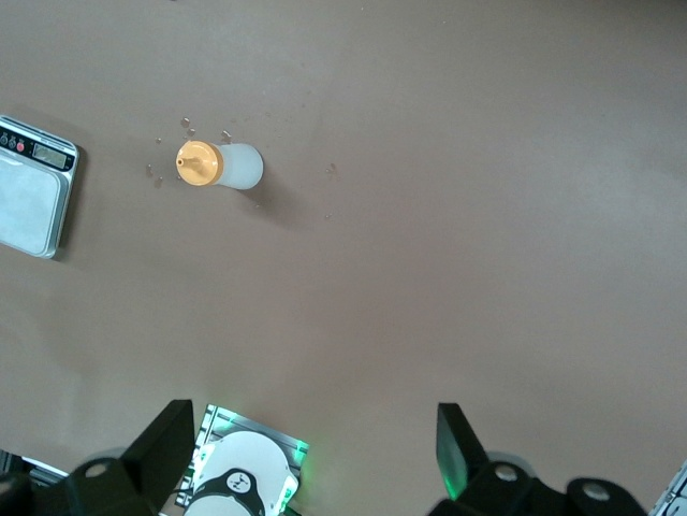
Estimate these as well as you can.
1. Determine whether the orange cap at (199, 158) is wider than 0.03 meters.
yes
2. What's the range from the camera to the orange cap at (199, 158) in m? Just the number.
0.497
